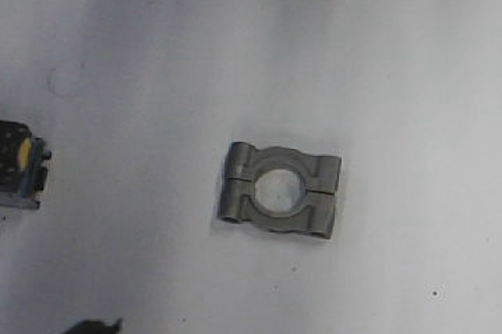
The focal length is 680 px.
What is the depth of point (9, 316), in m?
0.31
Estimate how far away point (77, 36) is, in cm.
35.0
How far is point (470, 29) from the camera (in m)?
0.35
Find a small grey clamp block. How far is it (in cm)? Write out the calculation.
Position in the image: (313, 216)
Endpoints: (224, 181), (335, 197)
Apparent size = √((335 − 224)² + (197 − 181)²) = 112 px
Real size ≈ 5.2 cm
Distance = focal length × real size / apparent size = 680 × 5.2 / 112 = 31.6 cm
